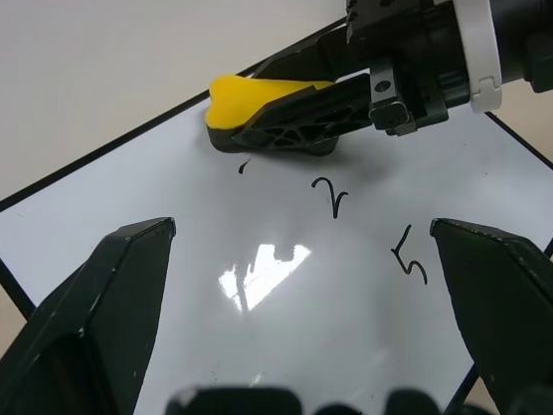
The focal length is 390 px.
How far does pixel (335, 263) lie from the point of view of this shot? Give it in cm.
Roughly 18.0 centimeters from the viewpoint.
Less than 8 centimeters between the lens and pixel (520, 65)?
no
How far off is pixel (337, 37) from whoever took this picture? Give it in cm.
17.5 centimeters.
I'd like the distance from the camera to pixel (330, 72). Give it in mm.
Approximately 185 millimeters.
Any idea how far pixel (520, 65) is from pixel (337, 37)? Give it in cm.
Straight line: 7.5 centimeters.
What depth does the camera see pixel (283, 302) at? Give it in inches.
It's about 6.5 inches away.
